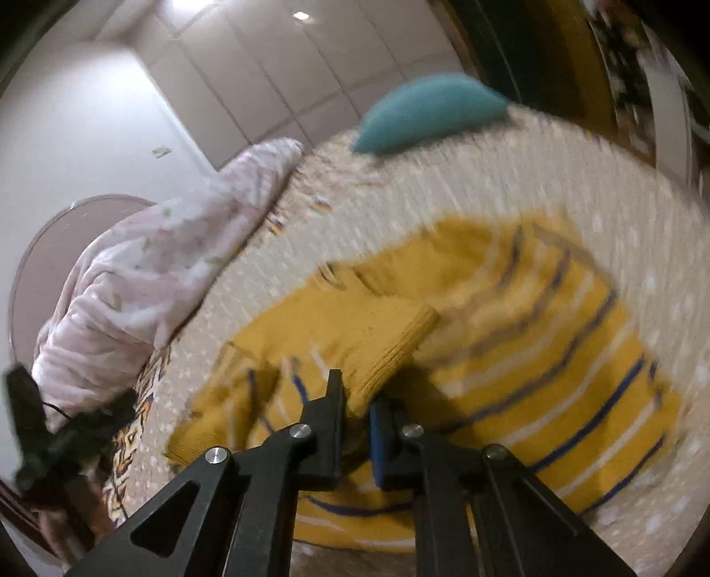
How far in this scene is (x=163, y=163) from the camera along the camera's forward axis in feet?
4.746

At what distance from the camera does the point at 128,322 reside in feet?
1.431

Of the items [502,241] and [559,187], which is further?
[559,187]

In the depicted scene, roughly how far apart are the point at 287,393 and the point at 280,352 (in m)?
0.061

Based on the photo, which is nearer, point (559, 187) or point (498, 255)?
point (498, 255)

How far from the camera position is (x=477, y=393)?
0.153m

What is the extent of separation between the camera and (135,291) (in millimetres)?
454

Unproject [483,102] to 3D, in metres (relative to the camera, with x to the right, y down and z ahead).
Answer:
(0.294, -0.453, 0.429)

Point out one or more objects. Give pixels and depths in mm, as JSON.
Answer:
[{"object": "yellow striped sweater", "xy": [555, 355], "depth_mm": 139}, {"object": "pink quilt", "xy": [147, 275], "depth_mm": 474}]

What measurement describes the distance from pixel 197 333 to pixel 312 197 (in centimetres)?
43.4

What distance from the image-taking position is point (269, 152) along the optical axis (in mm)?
905

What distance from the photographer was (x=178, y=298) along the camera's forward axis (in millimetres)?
503

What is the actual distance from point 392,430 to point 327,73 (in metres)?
2.132

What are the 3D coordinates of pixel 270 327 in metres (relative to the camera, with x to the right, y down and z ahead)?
(-0.094, 0.026, 0.308)

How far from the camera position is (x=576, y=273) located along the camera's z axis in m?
0.154

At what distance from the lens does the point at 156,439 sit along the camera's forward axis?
29.6 cm

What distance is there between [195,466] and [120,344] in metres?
0.630

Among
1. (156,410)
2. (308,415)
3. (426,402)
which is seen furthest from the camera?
(156,410)
